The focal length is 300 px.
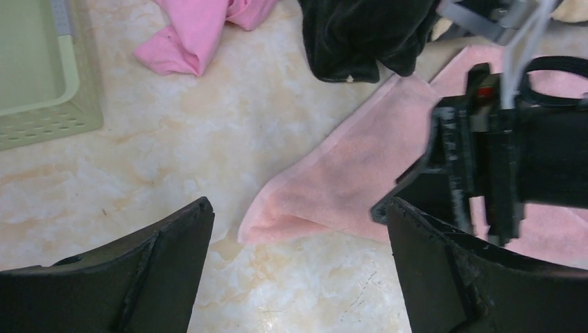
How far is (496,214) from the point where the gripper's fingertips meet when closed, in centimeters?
10.6

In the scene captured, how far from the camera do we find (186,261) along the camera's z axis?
11.4 cm

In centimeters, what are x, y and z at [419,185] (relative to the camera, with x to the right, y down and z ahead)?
(7.5, 1.2, 18.5)

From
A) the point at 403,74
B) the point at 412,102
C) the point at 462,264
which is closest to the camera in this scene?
the point at 462,264

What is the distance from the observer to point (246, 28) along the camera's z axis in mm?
384

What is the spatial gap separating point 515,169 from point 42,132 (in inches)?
15.72

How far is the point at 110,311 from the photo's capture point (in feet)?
0.225

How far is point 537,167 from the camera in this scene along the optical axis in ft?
0.486

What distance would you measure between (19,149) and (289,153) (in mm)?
289

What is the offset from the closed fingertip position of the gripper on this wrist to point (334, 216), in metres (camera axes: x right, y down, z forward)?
(0.040, 0.037, 0.185)

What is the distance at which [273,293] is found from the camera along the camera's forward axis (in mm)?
325

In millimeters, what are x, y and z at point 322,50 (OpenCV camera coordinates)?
(29, -146, 377)

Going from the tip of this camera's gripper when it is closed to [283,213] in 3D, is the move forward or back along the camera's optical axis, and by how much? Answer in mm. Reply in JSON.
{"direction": "forward", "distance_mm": 186}

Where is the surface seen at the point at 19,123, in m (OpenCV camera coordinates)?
(-0.253, -0.039, 0.267)

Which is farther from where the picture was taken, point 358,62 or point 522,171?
point 358,62

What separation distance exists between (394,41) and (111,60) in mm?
333

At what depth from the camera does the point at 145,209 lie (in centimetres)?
32.2

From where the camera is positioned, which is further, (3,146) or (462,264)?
(3,146)

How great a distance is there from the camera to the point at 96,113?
0.317 metres

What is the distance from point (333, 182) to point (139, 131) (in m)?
0.232

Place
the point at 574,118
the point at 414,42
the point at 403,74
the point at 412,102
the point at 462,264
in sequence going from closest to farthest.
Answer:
the point at 462,264
the point at 574,118
the point at 414,42
the point at 403,74
the point at 412,102

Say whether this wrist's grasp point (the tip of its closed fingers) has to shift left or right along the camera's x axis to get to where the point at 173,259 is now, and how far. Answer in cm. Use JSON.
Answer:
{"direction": "left", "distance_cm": 4.3}

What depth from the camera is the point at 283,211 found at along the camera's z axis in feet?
1.097

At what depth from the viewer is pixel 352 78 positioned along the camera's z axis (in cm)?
39.7

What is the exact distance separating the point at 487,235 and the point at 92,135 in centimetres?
38.0

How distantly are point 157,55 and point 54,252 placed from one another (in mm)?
234

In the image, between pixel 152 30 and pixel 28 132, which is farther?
pixel 152 30
